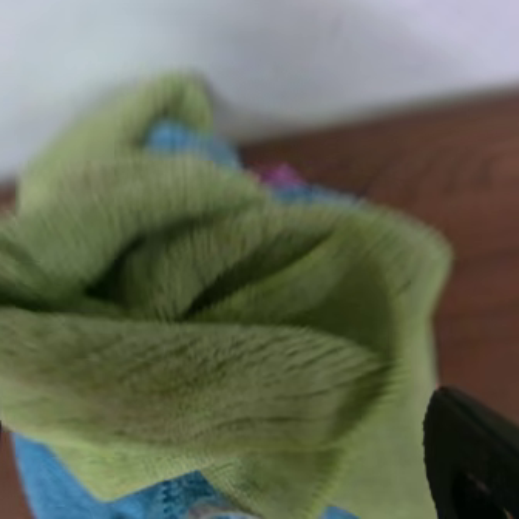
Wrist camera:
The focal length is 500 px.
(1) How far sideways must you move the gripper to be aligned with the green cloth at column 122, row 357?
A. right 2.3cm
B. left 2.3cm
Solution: B.
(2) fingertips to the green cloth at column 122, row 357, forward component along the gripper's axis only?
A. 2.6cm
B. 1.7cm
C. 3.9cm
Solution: C.
